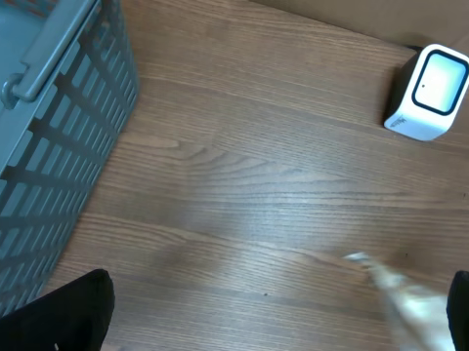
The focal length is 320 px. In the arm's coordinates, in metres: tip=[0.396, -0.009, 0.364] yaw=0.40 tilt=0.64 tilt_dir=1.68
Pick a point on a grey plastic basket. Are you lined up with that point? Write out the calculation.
Grey plastic basket: pixel (50, 77)
Where the gripper would land if it went straight down: (220, 238)
Gap right in the image ≈ -0.119 m
Gap up in the image ≈ 0.107 m
Image right, in the arm's axes = (cos(yaw), sin(yaw)) = (cos(0.40), sin(0.40)) = (0.921, 0.389)
Image up, in the arm's axes = (-sin(yaw), cos(yaw)) = (-0.389, 0.921)
Move = gap right · image right + gap up · image up = -0.119 · (0.921, 0.389) + 0.107 · (-0.389, 0.921) = (-0.151, 0.052) m
Goal = tip + move = (0.396, -0.009) + (-0.151, 0.052) = (0.245, 0.043) m
Distance to move = √((-0.151)² + 0.052²) = 0.160 m
Lined up (within 0.02 m)? 0.160 ≥ 0.02, so no
